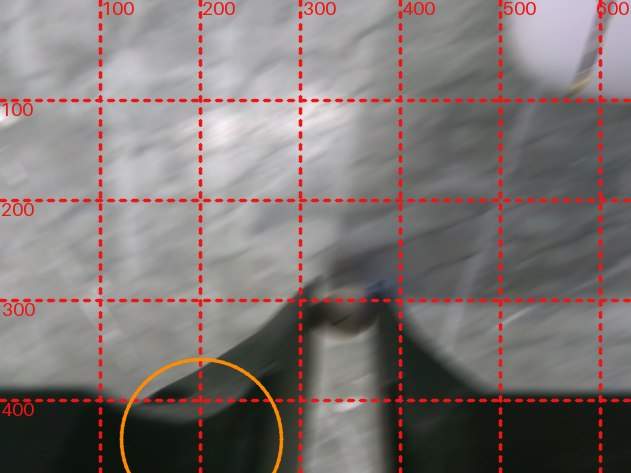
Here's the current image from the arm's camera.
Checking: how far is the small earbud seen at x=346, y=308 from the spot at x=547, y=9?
0.092m
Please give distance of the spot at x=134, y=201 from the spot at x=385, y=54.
0.088m
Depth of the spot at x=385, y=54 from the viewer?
0.116m
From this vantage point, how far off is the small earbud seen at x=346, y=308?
0.148m
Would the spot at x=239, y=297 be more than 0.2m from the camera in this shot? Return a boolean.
False
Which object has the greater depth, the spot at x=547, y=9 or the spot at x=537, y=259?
The spot at x=537, y=259
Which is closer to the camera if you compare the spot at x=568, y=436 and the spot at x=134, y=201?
The spot at x=568, y=436
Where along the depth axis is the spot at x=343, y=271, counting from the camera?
0.154m
